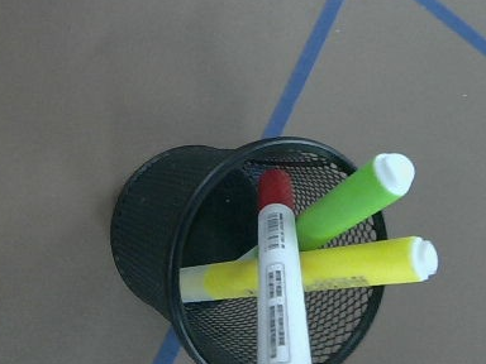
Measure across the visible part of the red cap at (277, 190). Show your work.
Real span ≈ 1.2 cm
Endpoints: (258, 190), (291, 190)
Span in pixels = 291 - 258 = 33 px
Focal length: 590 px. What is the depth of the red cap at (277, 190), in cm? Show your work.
Distance = focal length × real span / span in pixels = 590 × 1.2 / 33 = 21.5 cm
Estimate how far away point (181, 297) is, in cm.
20.5
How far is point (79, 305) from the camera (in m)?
0.261
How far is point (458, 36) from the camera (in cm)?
35.9
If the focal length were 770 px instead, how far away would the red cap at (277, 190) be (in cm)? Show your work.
Distance = focal length × real span / span in pixels = 770 × 1.2 / 33 = 28.0 cm
